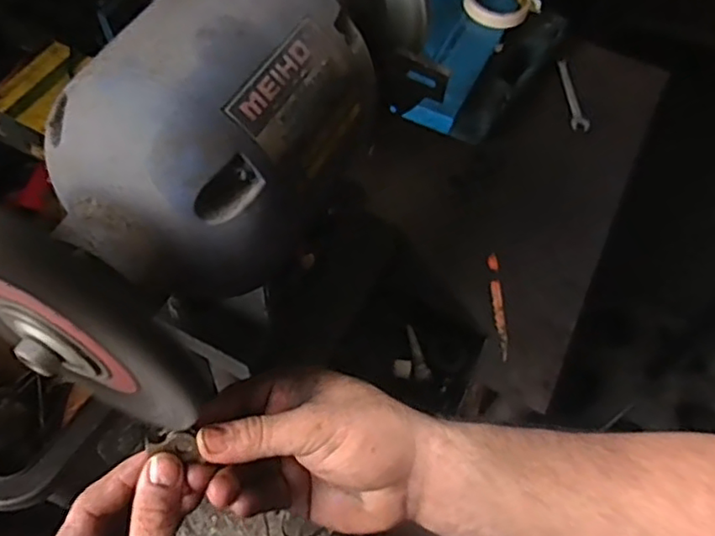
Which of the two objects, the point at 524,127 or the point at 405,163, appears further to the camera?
the point at 524,127

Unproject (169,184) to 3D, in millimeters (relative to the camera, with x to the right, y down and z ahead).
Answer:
(-82, -36, 270)

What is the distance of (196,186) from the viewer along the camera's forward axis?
0.890 ft

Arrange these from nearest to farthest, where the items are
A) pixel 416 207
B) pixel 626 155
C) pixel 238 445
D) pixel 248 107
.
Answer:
1. pixel 248 107
2. pixel 238 445
3. pixel 416 207
4. pixel 626 155

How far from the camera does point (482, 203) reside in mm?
867

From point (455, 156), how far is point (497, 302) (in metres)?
0.223

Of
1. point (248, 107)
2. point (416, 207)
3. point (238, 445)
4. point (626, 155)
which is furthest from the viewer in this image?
point (626, 155)

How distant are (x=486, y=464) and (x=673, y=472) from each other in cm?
10.3

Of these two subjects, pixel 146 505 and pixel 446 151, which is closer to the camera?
pixel 146 505

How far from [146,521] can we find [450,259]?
1.876ft

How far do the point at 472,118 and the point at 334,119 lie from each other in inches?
23.46

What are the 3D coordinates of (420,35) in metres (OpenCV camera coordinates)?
(0.040, -0.148, 0.404)

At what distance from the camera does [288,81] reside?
0.983ft

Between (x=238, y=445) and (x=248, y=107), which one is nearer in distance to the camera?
(x=248, y=107)

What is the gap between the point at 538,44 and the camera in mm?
966

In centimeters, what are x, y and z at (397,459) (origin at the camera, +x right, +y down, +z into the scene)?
(2.0, 9.7, 32.1)

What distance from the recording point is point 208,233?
0.283 metres

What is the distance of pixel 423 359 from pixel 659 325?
1366 millimetres

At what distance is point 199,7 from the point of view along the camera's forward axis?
0.979ft

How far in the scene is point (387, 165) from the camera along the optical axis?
81.9 centimetres

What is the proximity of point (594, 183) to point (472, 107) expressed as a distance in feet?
0.645

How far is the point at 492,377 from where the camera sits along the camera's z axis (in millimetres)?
741

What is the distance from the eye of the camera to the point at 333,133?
12.76 inches
